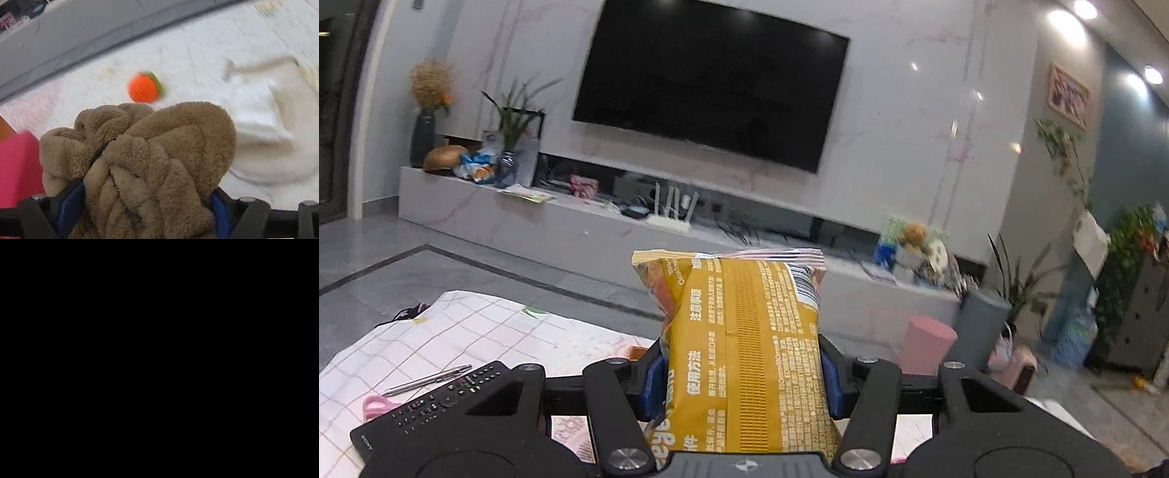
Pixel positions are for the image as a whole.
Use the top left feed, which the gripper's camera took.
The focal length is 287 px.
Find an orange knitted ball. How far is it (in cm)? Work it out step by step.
Pixel: (145, 87)
Edge pixels: (134, 76), (155, 102)
Apparent size = √((155 − 134)² + (102 − 76)²) = 33 px
Actual size ≈ 4.5 cm
Distance = focal length × actual size ÷ apparent size = 287 × 4.5 ÷ 33 = 39.1 cm
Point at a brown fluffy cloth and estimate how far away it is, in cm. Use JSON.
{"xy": [145, 165], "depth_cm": 10.6}
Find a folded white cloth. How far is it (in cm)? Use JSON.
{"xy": [259, 112], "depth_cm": 25.4}
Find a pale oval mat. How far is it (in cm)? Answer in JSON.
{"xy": [300, 142], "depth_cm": 24.9}
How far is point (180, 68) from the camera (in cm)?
43.0
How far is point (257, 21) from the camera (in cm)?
43.2
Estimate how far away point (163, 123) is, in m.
0.121
